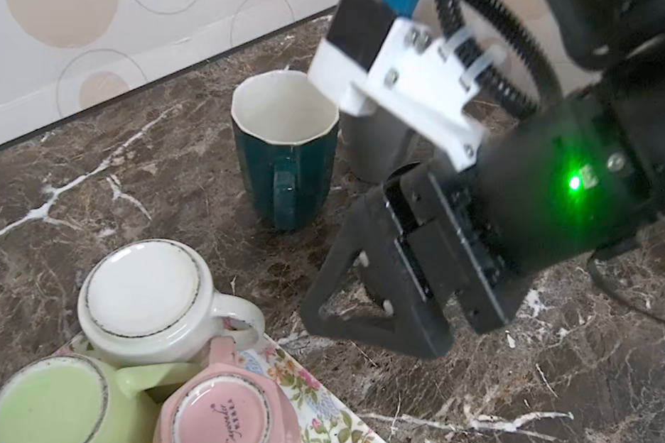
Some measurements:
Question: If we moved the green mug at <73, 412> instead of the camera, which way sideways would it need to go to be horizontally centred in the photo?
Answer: right

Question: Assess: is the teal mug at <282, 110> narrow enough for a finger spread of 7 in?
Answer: yep

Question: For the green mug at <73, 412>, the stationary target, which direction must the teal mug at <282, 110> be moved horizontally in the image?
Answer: left

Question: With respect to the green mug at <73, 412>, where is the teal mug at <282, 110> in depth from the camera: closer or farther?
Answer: farther

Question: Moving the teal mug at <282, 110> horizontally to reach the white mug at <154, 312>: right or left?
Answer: left

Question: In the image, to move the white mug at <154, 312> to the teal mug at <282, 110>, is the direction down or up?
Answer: up

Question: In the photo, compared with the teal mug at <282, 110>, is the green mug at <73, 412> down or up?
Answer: down

